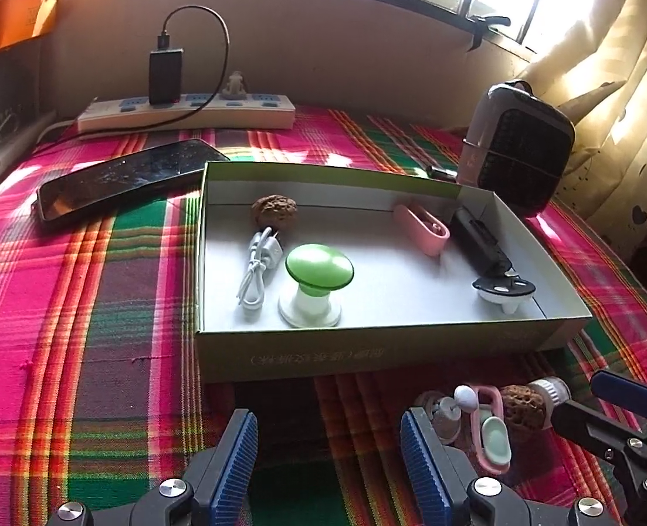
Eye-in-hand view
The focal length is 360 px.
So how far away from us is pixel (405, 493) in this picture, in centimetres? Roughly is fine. The camera is 12 cm from pixel (405, 493).
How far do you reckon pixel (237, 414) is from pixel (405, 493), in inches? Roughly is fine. I get 3 in.
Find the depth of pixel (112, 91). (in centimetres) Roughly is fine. I'd estimate 45 cm.
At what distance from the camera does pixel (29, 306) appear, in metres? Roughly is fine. Pixel (29, 306) sits about 0.15 m away.
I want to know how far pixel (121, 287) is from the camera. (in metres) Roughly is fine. 0.18 m or so.
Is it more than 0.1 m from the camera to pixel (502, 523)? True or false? false
